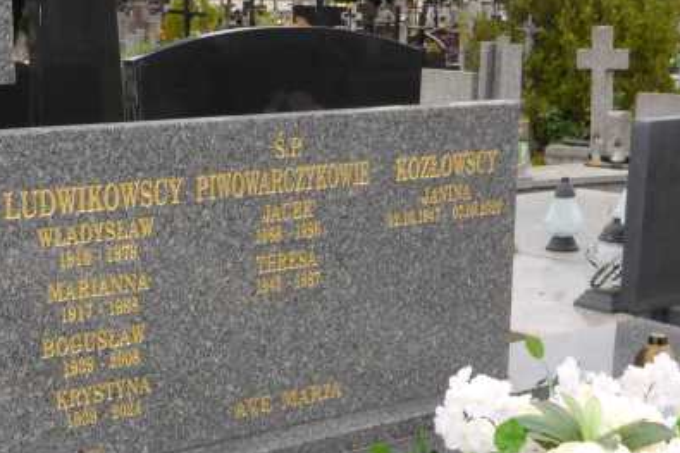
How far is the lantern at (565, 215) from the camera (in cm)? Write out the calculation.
Edge pixels: (565, 176), (562, 254)
Actual size ≈ 28.6 cm
Size in pixels = √((565 - 562)² + (254 - 176)²) = 78 px
Focal length ≈ 1430 px
Depth = focal length · actual size / size in pixels = 1430 · 28.6 / 78 = 524.3 cm
